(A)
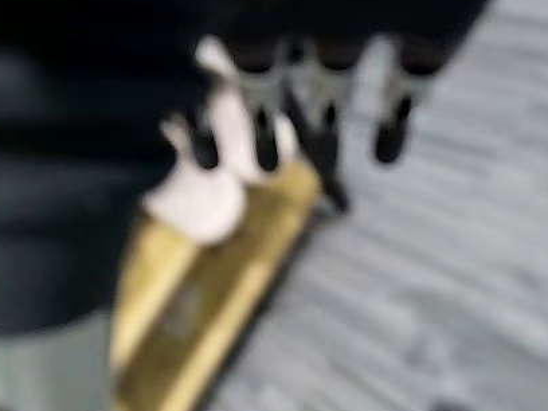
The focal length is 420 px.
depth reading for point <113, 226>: 119mm
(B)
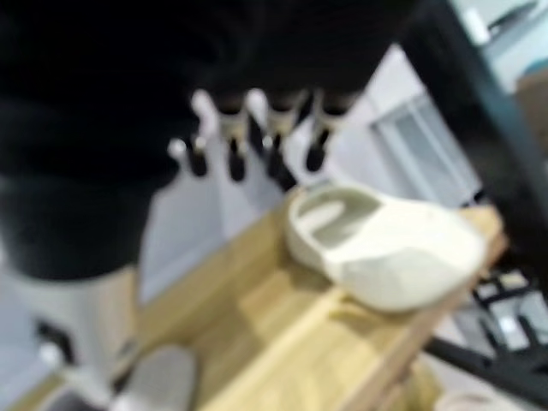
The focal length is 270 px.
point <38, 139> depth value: 54mm
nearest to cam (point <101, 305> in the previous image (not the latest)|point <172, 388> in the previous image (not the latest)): point <101, 305> in the previous image (not the latest)
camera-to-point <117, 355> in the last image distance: 132mm
